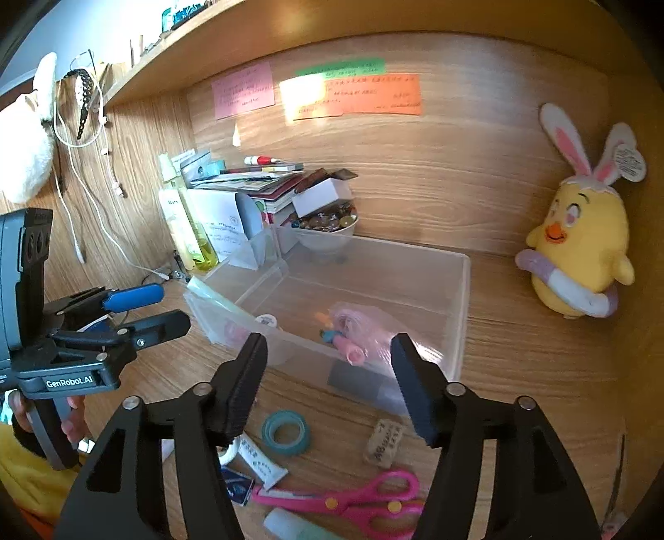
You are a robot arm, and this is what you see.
> Could you estimate how far the surface at (144, 111) is from the camera?
319 millimeters
> Compute the norm of the vector from the surface at (526, 313) to the surface at (321, 80).
438 millimeters
> How far is the surface at (200, 150) from where the picture was taken?
471 millimeters
> I want to know how far the surface at (312, 104) is from the camera.
341 millimeters
> how far away is the surface at (491, 331) from the camera in this shot
243 millimeters
> If you measured from the camera, would the surface at (328, 416) or the surface at (321, 80) be closer?
the surface at (328, 416)
